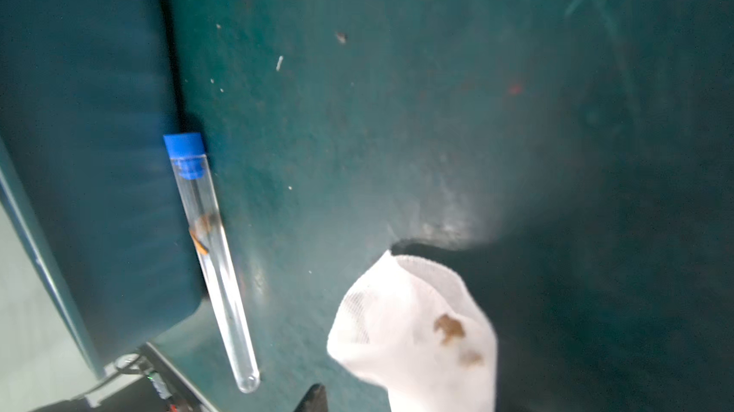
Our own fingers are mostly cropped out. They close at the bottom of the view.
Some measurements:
Q: How much left-right adjustment before the fingers are lined up with the blue cap at (185, 145)?
[1] left 0.10 m
[2] right 0.10 m
A: [1]
Q: How far does the hand have to reach forward to get level with the blue cap at (185, 145)?
[1] 0.03 m
[2] 0.08 m
[3] 0.15 m
[4] 0.05 m
A: [2]
